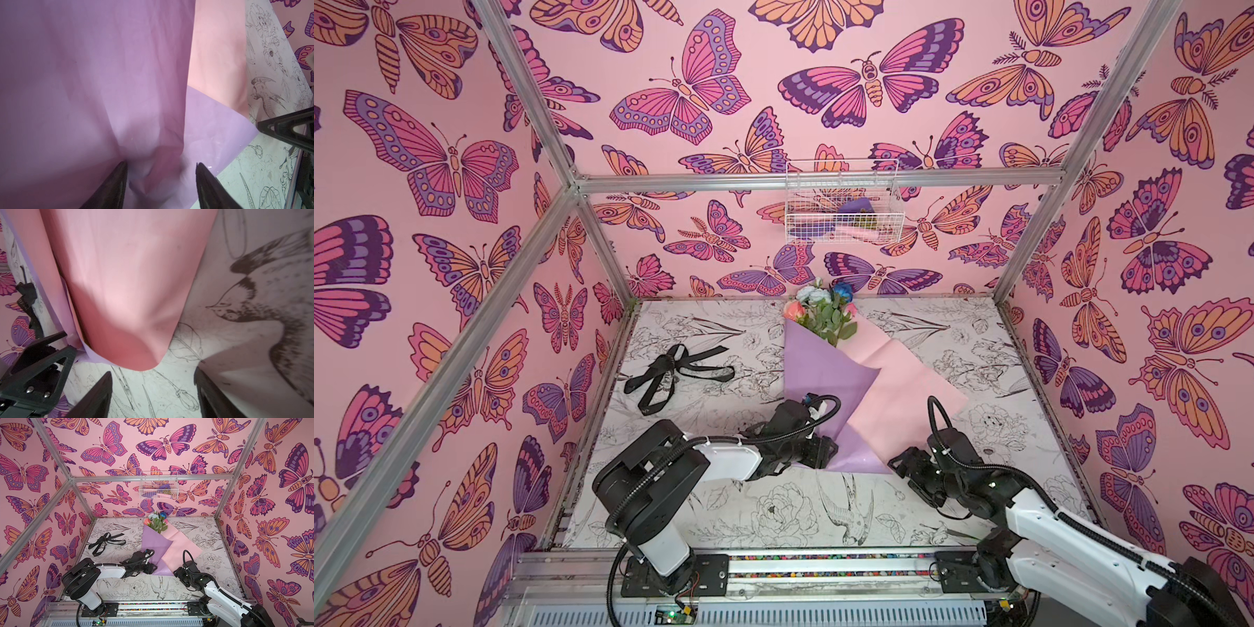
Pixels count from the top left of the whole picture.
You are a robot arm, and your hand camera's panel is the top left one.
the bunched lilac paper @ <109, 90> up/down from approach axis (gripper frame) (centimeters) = up: 5
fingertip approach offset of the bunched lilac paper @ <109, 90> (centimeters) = 3
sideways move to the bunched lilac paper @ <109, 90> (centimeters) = left: 4
